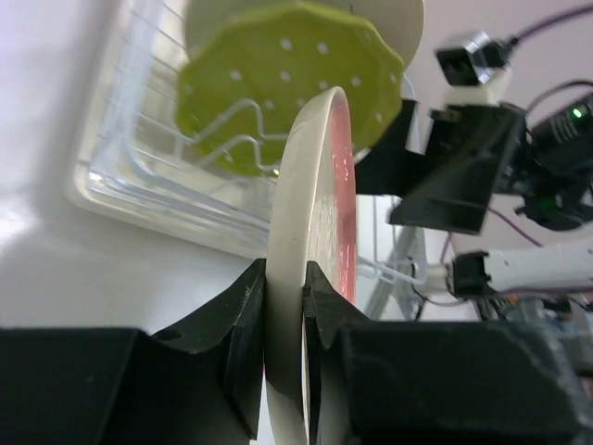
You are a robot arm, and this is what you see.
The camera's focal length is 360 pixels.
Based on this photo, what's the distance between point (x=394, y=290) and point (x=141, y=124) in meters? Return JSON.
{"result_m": 0.527}
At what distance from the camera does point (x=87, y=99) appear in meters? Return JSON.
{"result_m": 0.312}
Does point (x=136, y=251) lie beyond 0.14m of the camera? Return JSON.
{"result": true}
